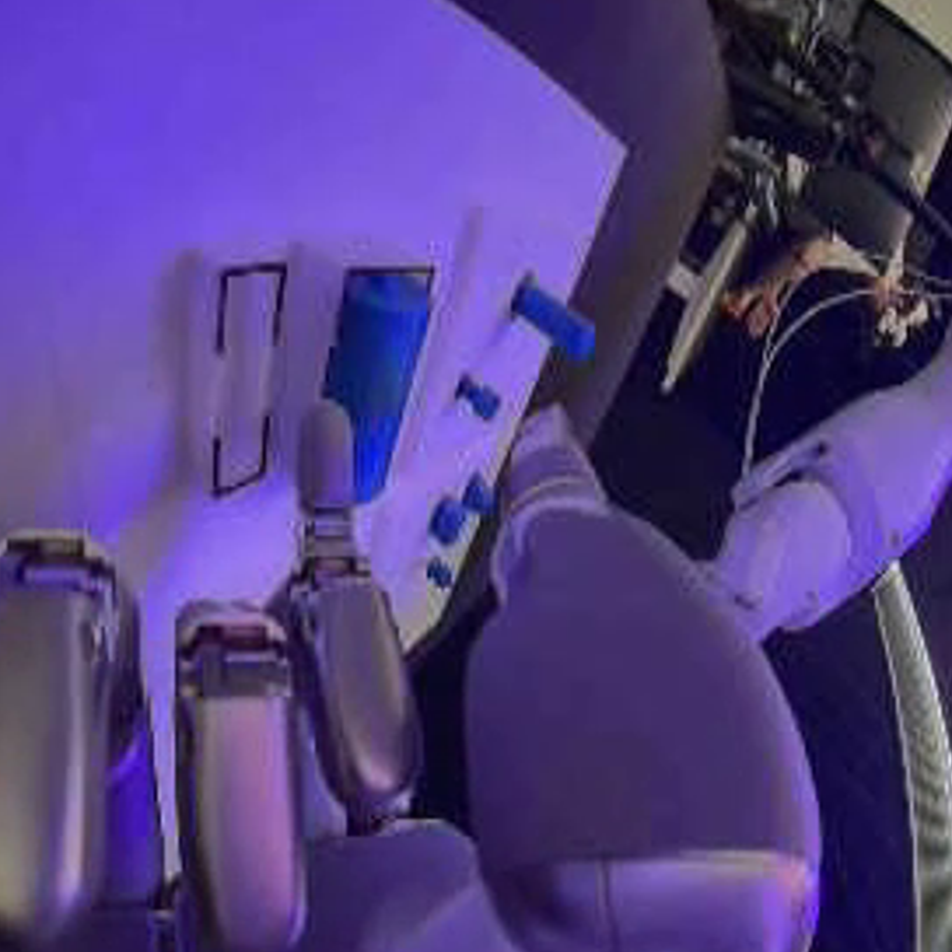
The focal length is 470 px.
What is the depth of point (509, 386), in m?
0.29
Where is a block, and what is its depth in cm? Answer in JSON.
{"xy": [376, 365], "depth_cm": 13.0}
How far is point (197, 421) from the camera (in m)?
0.12
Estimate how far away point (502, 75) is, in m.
0.14
